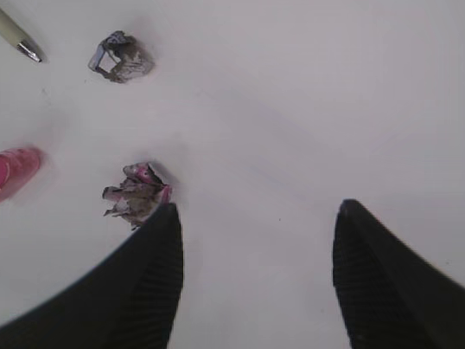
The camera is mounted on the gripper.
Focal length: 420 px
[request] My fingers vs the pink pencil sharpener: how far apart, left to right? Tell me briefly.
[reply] Close to 14.7 centimetres left.
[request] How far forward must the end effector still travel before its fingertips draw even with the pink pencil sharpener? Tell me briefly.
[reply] Approx. 12.8 centimetres.
